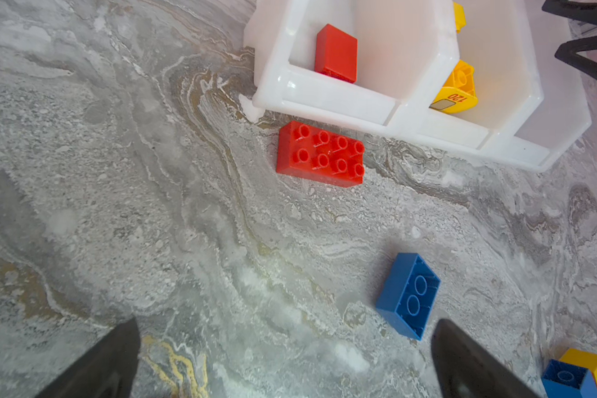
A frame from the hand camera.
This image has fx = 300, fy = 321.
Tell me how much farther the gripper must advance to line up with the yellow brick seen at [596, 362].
13.5 cm more.

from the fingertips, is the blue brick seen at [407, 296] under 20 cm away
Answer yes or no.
yes

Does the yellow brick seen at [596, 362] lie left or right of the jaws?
I'd say right.

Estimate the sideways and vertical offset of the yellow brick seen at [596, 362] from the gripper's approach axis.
Shift 33.5 cm right and 23.6 cm down.

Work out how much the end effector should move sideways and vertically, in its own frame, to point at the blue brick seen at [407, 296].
Shift 9.1 cm right and 9.4 cm down.

